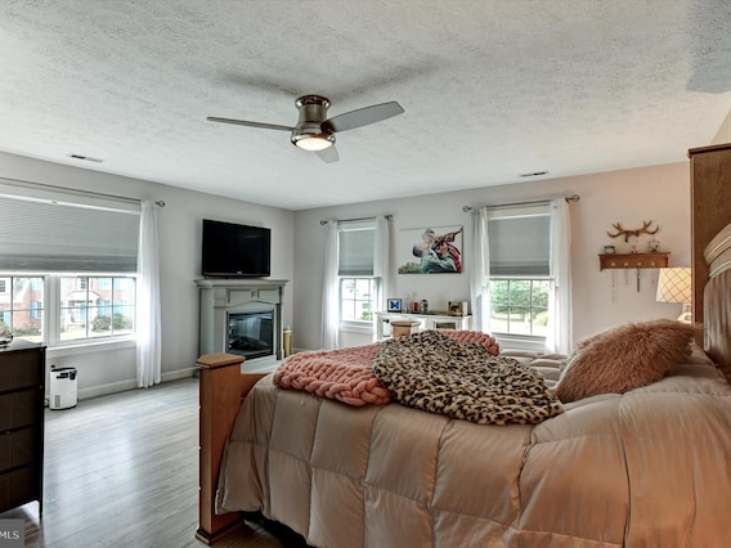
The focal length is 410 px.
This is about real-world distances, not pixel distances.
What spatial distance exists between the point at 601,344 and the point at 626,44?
1.49 meters

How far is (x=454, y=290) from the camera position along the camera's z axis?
5604 mm

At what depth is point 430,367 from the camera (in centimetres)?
194

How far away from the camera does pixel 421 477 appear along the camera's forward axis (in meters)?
1.46

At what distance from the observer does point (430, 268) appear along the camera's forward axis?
5.76 m

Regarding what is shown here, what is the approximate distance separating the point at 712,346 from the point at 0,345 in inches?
153

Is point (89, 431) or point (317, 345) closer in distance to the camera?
point (89, 431)

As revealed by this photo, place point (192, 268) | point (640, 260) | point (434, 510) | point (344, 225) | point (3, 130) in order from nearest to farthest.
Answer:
point (434, 510) → point (3, 130) → point (640, 260) → point (192, 268) → point (344, 225)

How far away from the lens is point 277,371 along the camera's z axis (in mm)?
2056

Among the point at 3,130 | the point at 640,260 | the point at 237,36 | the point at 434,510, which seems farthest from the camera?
the point at 640,260

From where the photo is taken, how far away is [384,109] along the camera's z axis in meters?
2.27

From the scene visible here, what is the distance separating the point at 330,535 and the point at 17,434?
1.86m

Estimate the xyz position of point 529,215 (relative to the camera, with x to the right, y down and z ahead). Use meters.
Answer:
(1.97, -0.71, 5.02)

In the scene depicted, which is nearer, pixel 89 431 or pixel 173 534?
pixel 173 534

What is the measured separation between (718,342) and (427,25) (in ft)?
6.91

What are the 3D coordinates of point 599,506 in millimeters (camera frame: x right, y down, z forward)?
(642, 641, 1155)

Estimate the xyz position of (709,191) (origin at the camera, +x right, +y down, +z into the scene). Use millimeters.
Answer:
(2019, -488, 2493)

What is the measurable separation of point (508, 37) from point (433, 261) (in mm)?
3878

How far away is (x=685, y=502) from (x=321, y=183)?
450 cm

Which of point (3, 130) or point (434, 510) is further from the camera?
point (3, 130)

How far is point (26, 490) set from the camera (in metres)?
2.17

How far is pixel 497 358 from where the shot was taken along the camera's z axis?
2.34 metres

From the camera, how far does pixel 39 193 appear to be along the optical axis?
12.8 feet
